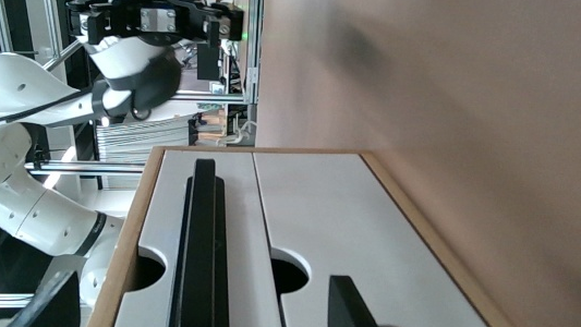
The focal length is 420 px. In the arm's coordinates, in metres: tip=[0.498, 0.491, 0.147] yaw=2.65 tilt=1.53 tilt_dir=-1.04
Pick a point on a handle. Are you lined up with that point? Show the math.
Handle: at (200, 280)
Going straight down, the gripper lands at: (555, 277)
Offset right in the picture ≈ -0.022 m
Offset up in the picture ≈ 0.003 m
Picture right, in the arm's axes = (cos(yaw), sin(yaw)) = (cos(2.65), sin(2.65)) = (-0.882, 0.472)
Picture up, in the arm's axes = (-sin(yaw), cos(yaw)) = (-0.472, -0.882)
Move = offset right × picture right + offset up × picture up = -0.022 × (-0.882, 0.472) + 0.003 × (-0.472, -0.882) = (0.018, -0.013) m
Goal = tip + move = (0.498, 0.491) + (0.018, -0.013) = (0.516, 0.478) m
Distance to move = √(0.018² + (-0.013)²) = 0.022 m
Lined up (within 0.02 m)? 0.022 ≥ 0.02, so no
